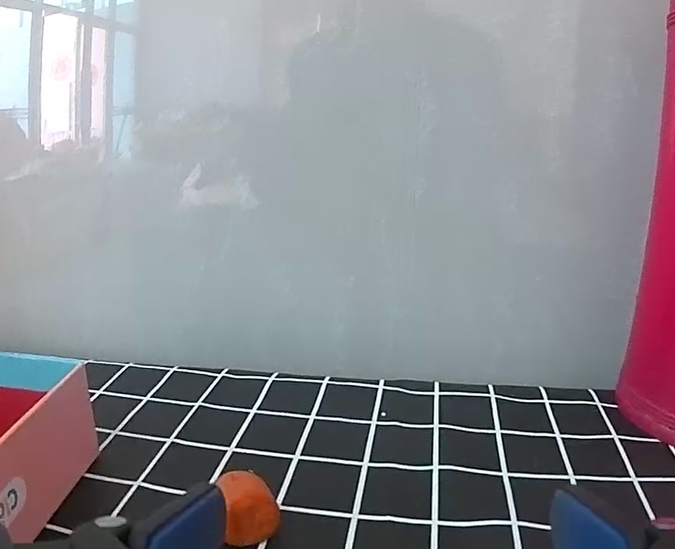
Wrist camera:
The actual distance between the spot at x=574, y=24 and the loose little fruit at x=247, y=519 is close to 15.3 in.
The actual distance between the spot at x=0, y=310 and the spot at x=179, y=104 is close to 10.5 in.
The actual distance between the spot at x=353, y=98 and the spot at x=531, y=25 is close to 5.6 in.
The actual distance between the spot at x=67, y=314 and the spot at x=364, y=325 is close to 10.6 in.
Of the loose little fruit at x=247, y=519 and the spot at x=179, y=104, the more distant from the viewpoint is the spot at x=179, y=104.
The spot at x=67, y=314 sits 19.1 in from the camera.
